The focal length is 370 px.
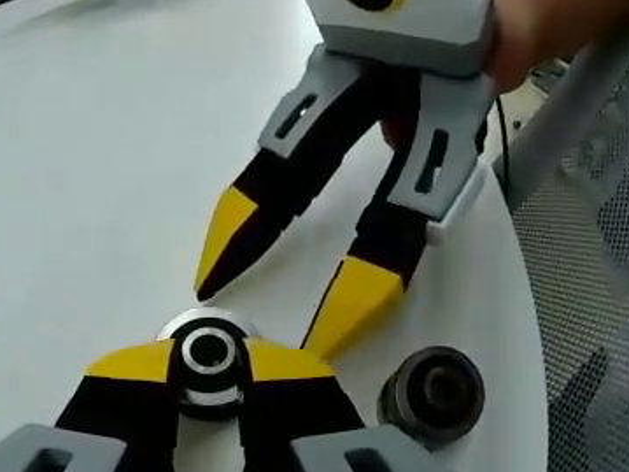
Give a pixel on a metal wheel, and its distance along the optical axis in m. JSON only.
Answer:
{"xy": [205, 353], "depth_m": 0.127}

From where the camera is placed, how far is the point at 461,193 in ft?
0.408

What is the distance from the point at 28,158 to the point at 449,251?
29.0cm

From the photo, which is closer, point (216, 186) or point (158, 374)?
point (158, 374)

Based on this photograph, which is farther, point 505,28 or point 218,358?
point 505,28

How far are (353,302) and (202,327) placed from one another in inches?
2.20

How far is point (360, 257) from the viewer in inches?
5.05

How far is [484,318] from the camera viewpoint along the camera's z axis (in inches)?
7.19

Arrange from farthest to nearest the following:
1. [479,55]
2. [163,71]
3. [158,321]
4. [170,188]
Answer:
1. [163,71]
2. [170,188]
3. [158,321]
4. [479,55]

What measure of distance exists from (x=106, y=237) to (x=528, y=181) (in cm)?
31.4

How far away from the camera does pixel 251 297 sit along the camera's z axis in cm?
16.9

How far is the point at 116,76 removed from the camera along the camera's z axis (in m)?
0.314

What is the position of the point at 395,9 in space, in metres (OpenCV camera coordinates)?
(0.033, -0.078, 0.114)

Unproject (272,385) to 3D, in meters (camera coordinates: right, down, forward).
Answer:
(-0.008, 0.036, 0.085)

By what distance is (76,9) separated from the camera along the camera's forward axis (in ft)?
1.753

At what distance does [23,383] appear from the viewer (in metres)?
0.110

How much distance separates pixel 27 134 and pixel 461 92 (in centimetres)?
30.4

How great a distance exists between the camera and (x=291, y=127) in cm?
16.5
